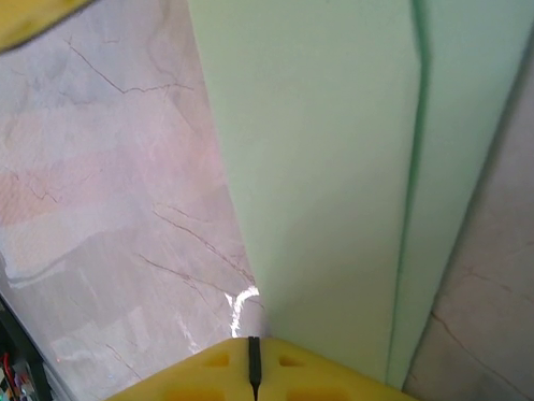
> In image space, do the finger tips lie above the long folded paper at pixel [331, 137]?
No
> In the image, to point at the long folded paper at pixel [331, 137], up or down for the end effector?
Up
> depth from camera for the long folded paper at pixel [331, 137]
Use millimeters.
~63 mm
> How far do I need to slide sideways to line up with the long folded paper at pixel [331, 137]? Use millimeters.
Right 11 mm
